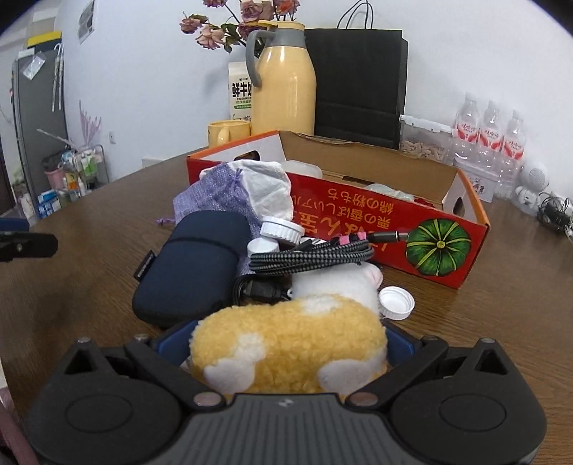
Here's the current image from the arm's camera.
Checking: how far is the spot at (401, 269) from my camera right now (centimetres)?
23.5 cm

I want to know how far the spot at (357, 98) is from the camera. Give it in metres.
0.501 m

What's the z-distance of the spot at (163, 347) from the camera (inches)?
3.5 in

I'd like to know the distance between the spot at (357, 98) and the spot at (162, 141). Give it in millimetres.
945 mm

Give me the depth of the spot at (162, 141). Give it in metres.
1.064 m

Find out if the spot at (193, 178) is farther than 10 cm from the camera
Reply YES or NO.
YES

